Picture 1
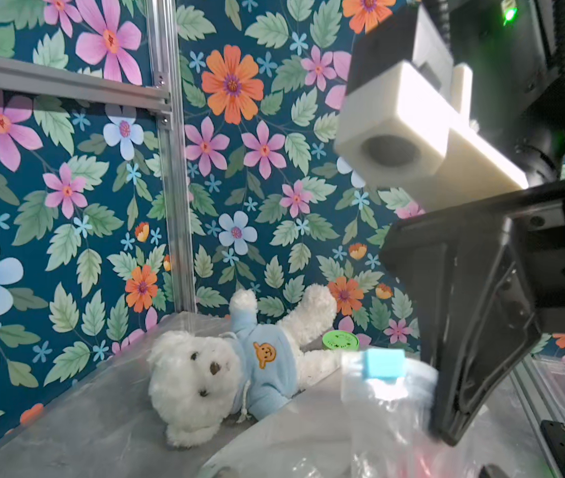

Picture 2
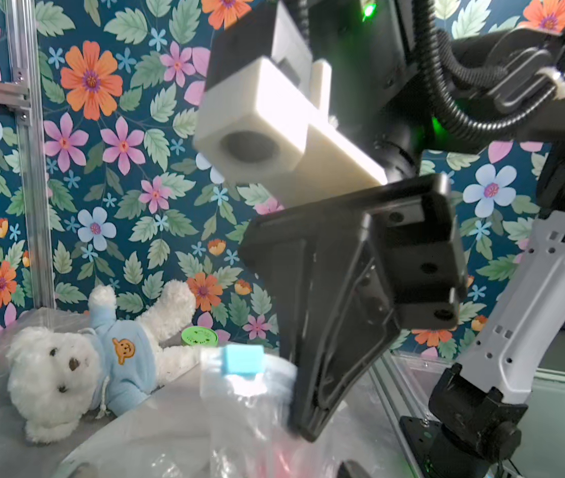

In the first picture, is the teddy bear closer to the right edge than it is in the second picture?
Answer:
yes
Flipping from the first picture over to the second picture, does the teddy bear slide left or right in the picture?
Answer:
left
